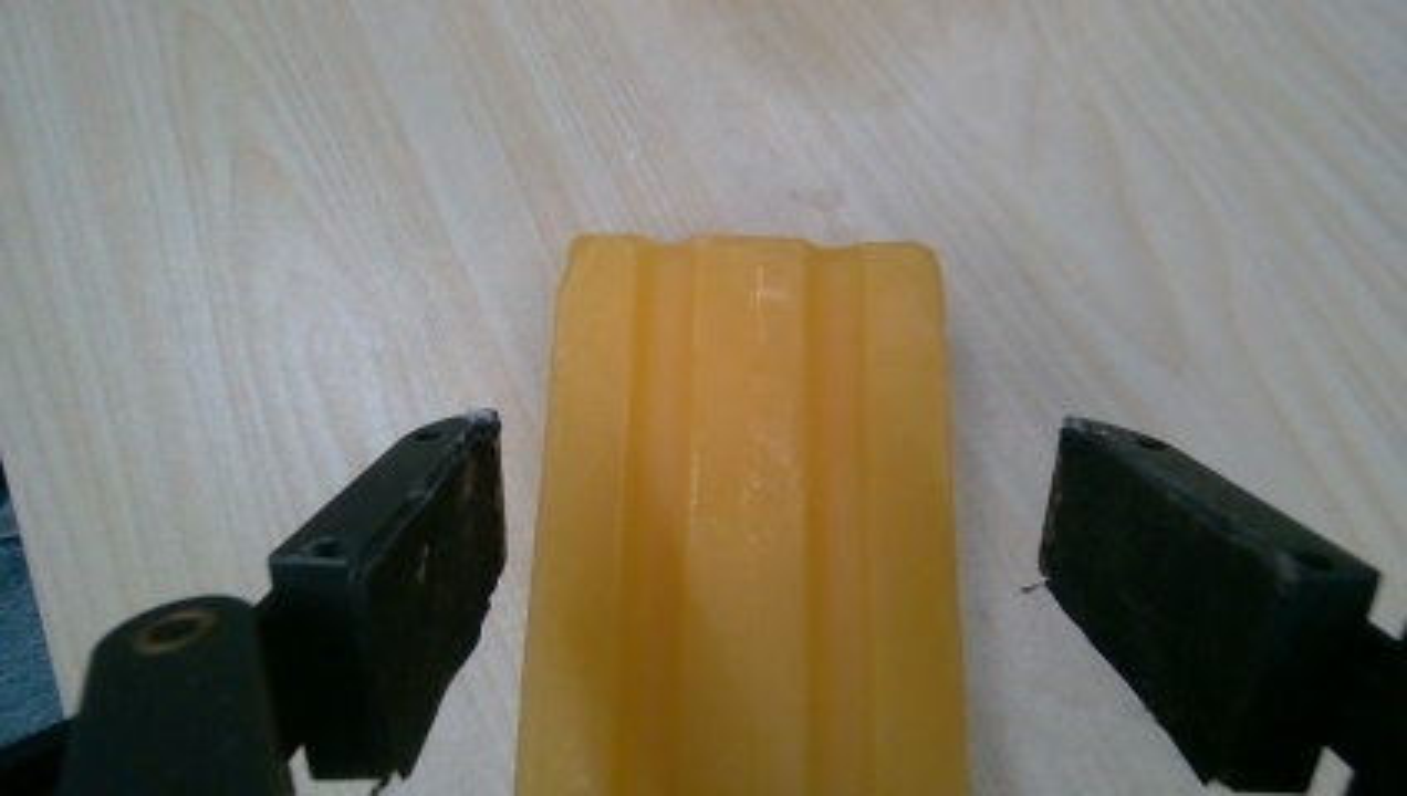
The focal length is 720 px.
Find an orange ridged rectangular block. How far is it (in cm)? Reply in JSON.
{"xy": [754, 535], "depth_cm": 12.0}
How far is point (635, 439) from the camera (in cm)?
12.5
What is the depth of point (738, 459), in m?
0.123
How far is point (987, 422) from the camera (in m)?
0.156
